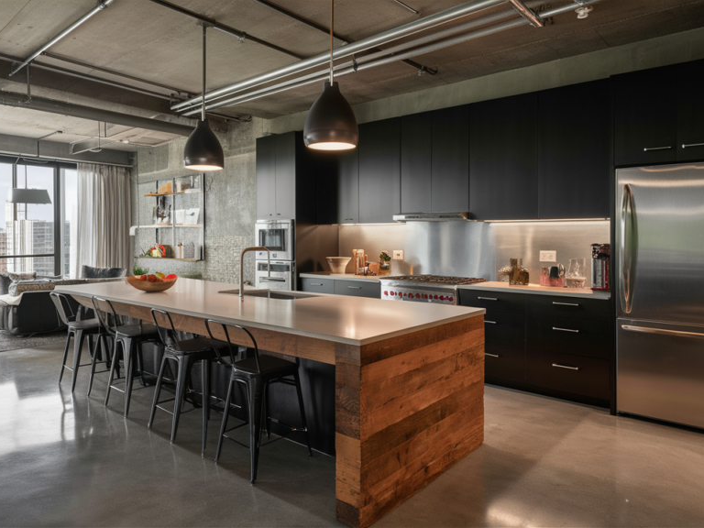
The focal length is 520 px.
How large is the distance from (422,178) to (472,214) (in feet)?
2.36

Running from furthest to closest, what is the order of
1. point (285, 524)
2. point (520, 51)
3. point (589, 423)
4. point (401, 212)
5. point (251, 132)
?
point (251, 132), point (401, 212), point (520, 51), point (589, 423), point (285, 524)

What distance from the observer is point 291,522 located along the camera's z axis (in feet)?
8.24

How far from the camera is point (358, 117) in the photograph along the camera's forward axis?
266 inches

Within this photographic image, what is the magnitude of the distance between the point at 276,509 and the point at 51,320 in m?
5.93

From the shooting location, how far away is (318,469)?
3.10m

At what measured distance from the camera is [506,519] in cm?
262

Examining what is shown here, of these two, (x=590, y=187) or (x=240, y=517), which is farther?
(x=590, y=187)

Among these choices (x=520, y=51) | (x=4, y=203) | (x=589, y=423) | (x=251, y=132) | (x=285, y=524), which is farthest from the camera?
(x=4, y=203)

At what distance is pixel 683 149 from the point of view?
13.1 ft

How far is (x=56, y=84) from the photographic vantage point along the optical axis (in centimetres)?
548

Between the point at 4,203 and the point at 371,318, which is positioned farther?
the point at 4,203

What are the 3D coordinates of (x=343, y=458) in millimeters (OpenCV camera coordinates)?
(-47, 955, 2538)

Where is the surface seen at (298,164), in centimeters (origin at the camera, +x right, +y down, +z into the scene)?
(-70, -128, 658)

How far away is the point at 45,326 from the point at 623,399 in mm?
7059

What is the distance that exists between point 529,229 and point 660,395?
195 centimetres

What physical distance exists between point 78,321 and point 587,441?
4.47m

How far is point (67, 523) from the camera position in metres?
2.41

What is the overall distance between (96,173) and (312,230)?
5.89 m

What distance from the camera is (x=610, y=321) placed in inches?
170

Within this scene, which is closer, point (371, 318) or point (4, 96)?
point (371, 318)

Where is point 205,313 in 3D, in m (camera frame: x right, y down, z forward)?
(-0.93, 0.31, 3.21)

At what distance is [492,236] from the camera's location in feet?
18.4
